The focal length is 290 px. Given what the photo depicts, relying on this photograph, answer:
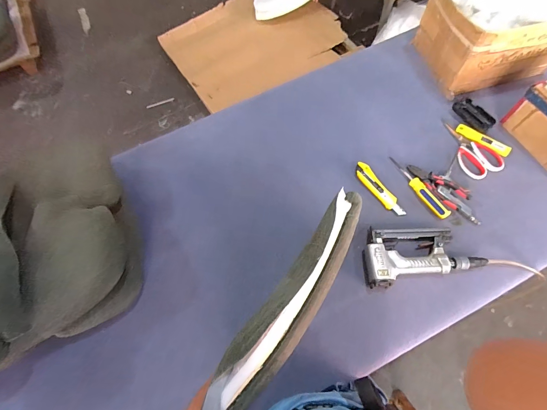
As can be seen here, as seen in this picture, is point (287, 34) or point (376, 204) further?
point (287, 34)

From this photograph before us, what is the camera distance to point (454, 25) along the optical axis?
0.721 m

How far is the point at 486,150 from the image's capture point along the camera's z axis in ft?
2.466

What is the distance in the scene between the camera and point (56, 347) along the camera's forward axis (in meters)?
0.604

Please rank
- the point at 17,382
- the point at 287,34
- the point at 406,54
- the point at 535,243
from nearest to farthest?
the point at 17,382
the point at 535,243
the point at 406,54
the point at 287,34

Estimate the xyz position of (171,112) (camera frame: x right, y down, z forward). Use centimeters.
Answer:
(-64.0, -57.9, 183.4)

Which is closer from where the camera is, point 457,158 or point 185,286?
point 185,286

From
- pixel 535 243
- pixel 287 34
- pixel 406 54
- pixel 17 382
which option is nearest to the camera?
pixel 17 382

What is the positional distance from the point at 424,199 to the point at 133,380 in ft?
2.484

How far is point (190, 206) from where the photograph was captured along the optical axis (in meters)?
0.775

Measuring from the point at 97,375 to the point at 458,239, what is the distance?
0.843 metres

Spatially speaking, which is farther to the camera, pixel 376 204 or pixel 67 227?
pixel 376 204

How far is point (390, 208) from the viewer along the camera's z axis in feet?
2.312

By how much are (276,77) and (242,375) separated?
162.8 cm

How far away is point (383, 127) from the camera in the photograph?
822mm

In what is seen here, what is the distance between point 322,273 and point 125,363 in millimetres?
473

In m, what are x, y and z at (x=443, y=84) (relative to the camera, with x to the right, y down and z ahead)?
(0.484, -0.343, 0.836)

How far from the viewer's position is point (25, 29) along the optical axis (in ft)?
6.430

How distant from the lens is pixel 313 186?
77.8cm

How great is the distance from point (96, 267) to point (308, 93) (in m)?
0.730

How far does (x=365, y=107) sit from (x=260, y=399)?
78.0cm

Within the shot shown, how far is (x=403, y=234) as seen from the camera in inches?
26.58

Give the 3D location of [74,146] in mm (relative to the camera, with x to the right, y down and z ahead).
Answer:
(-471, -138, 696)
